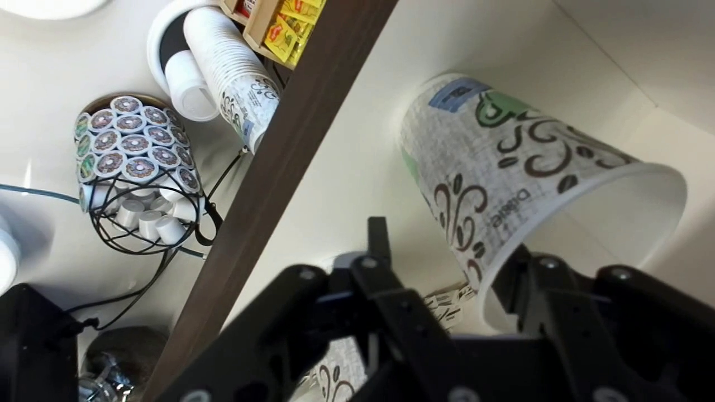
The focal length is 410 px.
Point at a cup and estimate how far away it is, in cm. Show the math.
Location: (170, 228)
Edge pixels: (160, 218), (178, 240)
Size in pixels = sqrt((178 - 160)**2 + (240 - 218)**2) = 28 px
Real size ~ 5.0 cm
Depth = focal length * real size / size in pixels = 410 * 5.0 / 28 = 73.2 cm
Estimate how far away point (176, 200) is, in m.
0.691
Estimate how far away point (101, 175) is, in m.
0.627
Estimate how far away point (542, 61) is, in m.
0.251
